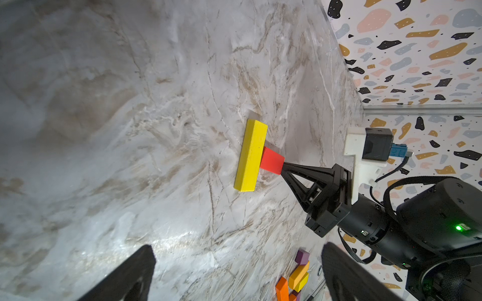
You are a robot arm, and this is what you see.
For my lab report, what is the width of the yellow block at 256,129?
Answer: 30 mm
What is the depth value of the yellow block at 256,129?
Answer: 220 mm
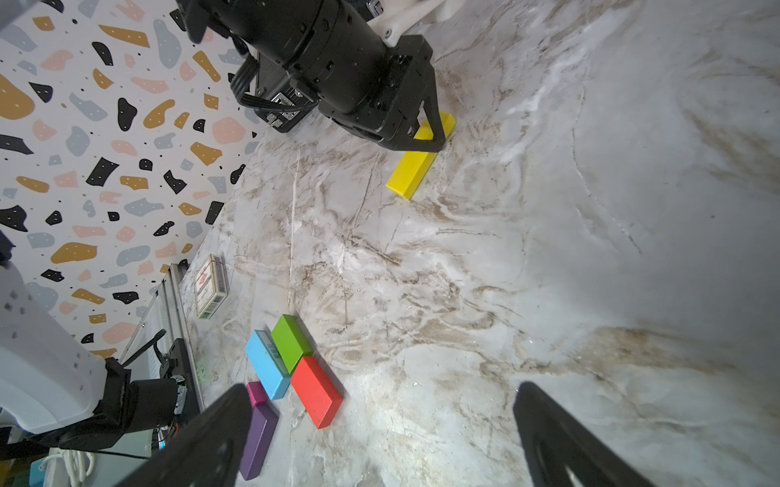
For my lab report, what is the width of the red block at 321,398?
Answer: 35 mm
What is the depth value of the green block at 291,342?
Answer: 307 mm
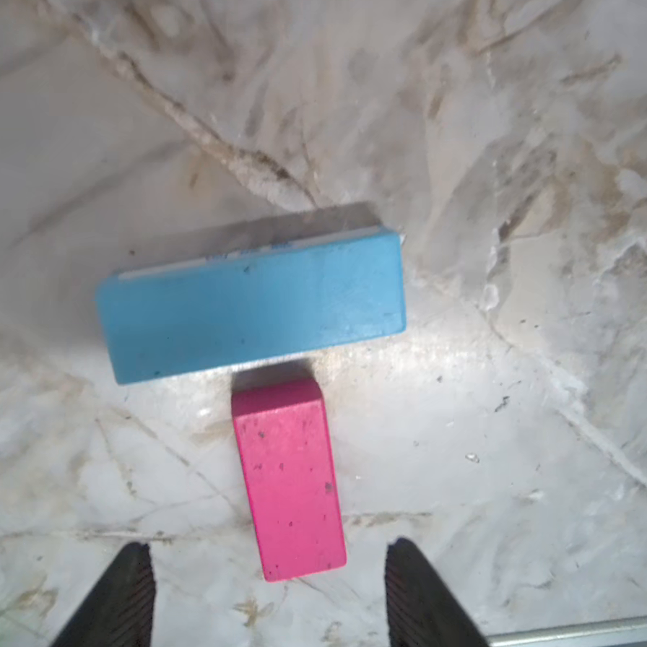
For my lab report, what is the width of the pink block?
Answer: 28 mm
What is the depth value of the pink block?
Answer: 145 mm
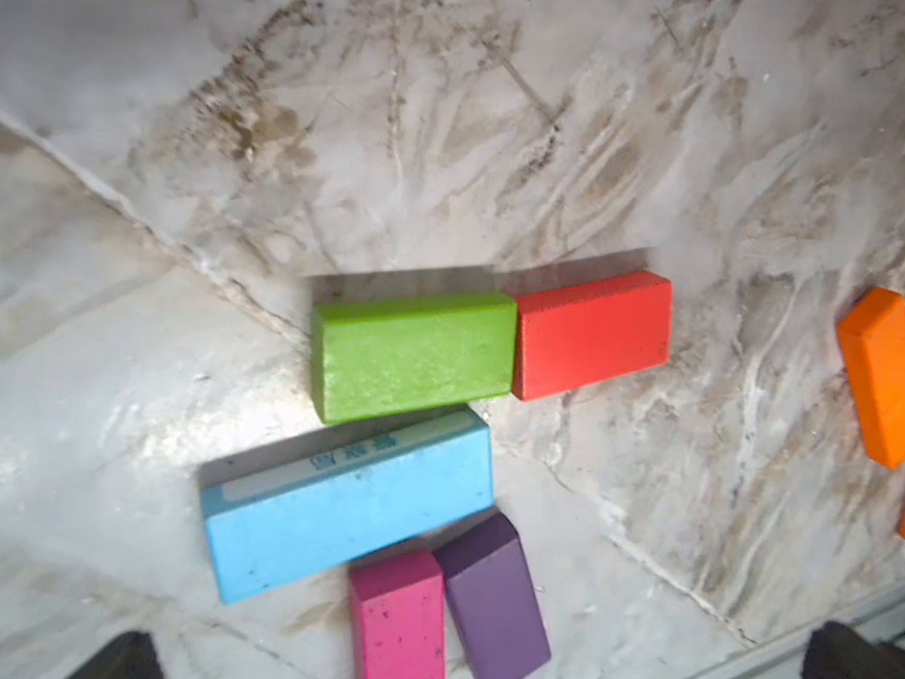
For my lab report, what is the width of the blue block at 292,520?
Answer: 32 mm
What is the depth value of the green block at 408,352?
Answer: 185 mm
